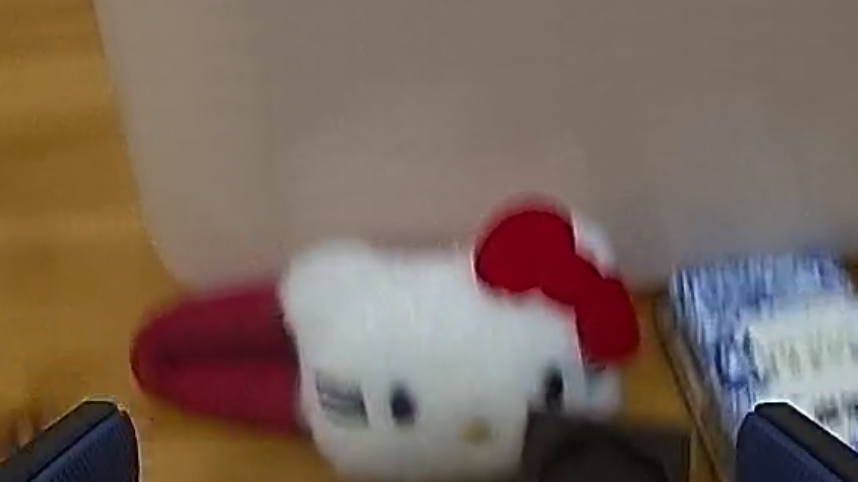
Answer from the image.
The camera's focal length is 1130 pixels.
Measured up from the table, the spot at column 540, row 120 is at 0.075 metres.
